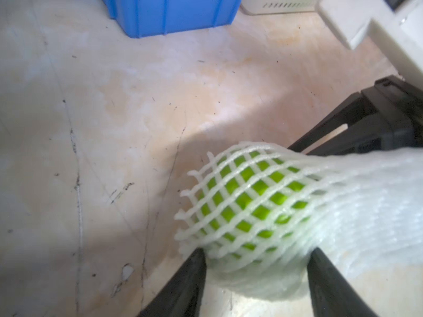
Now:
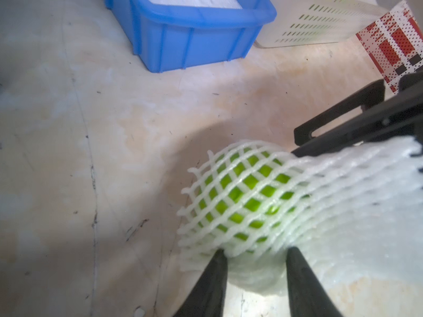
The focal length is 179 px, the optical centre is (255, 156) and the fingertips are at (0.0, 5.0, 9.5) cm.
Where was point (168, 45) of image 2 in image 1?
[147, 9]
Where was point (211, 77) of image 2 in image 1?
[195, 43]
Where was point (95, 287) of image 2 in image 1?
[81, 245]
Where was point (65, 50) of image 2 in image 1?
[34, 11]
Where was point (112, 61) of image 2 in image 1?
[87, 25]
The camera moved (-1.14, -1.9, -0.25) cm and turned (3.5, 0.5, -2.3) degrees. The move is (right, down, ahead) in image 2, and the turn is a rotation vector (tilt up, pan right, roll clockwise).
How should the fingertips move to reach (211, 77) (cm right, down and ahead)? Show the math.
Same point in image 1: (195, 43)
Lens distortion: small, but non-square pixels can throw off triangulation
Estimated depth ≈ 18.7 cm
Right of the camera ≈ -4.6 cm
Down from the camera ≈ -7.8 cm
Offset = (right, down, depth) - fingertips = (-4.6, -7.8, 18.7) - (0.0, 5.0, 9.5) = (-4.6, -12.8, 9.2) cm
Between the fingers? no
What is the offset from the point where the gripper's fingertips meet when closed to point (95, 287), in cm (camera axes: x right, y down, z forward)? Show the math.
Same point in image 1: (81, 245)
Lens distortion: small
Without the rotation = (81, 245) rotated by (-3.5, -0.5, 2.3) degrees = (68, 252)
Shift in y = 252 - 287 = -35 px
Pixels from centre = 252 - 156 = 96 px
Depth = (focal length · move down - pixels from centre · move ahead) / shift = (179 · (-1.9) - 96 · (-0.25)) / (-35) = (-340.1 - (-24)) / (-35) = -316.1 / (-35) = 9.0 cm
Right of the camera ≈ -8.1 cm
Down from the camera ≈ 6.2 cm
Offset = (right, down, depth) - fingertips = (-8.1, 6.2, 9.0) - (0.0, 5.0, 9.5) = (-8.1, 1.2, -0.5) cm
Between the fingers? no
